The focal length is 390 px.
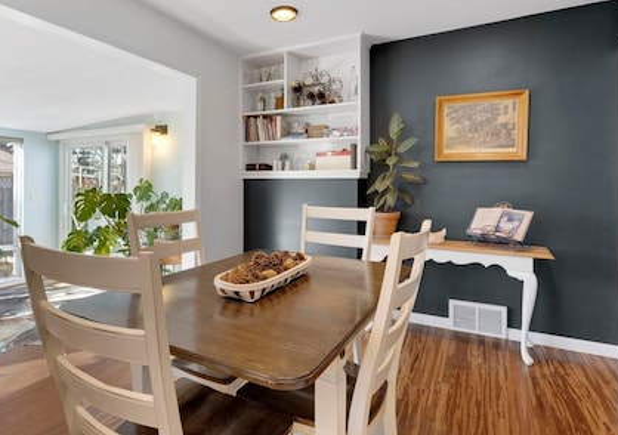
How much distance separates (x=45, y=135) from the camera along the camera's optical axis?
16.9ft

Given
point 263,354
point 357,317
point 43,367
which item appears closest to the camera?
point 263,354

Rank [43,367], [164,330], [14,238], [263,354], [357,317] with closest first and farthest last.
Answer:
1. [164,330]
2. [263,354]
3. [357,317]
4. [43,367]
5. [14,238]

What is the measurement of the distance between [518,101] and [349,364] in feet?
7.96

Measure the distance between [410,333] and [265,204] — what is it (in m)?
1.65

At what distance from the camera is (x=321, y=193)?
3.40 meters

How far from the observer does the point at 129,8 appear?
234 cm

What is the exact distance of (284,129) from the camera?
3.57 metres

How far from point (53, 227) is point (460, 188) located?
17.7ft

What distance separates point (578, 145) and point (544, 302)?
1131mm

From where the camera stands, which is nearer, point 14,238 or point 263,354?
point 263,354

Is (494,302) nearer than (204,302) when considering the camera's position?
No

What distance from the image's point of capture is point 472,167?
124 inches

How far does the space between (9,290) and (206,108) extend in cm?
336

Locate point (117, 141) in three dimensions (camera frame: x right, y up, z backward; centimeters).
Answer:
(-270, 107, -511)

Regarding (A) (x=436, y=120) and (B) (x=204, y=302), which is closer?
(B) (x=204, y=302)

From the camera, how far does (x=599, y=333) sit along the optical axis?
9.39 feet

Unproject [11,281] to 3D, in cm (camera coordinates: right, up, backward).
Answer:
(-372, -80, -449)

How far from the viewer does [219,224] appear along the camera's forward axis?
3.34 meters

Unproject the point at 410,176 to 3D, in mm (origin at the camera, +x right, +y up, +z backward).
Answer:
(775, 329, -3112)

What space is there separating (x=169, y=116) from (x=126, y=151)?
0.81 metres

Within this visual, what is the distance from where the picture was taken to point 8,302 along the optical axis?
3723 mm

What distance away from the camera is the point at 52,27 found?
1.93 m
